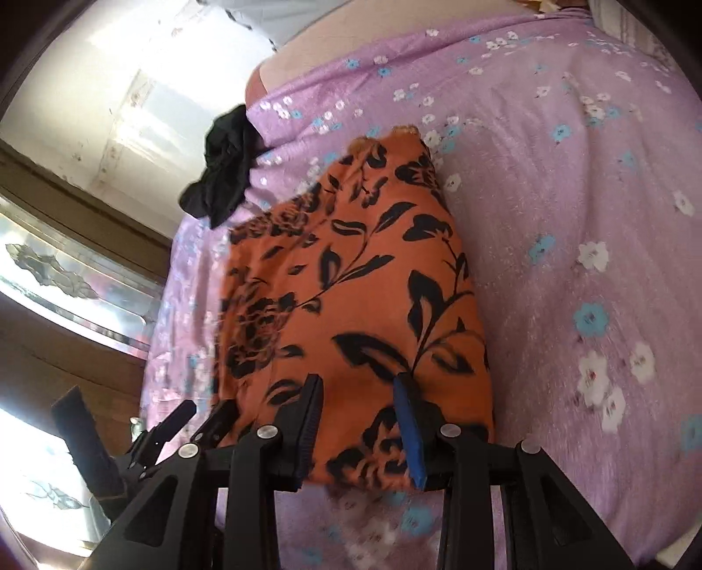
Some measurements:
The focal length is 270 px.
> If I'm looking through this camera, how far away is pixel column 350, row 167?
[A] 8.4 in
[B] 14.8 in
A
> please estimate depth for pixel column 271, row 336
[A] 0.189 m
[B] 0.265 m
A
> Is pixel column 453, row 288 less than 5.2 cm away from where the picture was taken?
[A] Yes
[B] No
B
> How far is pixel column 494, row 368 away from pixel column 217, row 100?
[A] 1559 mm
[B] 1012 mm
B
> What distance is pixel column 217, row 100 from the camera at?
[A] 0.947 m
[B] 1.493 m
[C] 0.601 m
C
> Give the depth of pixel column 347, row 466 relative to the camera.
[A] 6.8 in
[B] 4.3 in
B
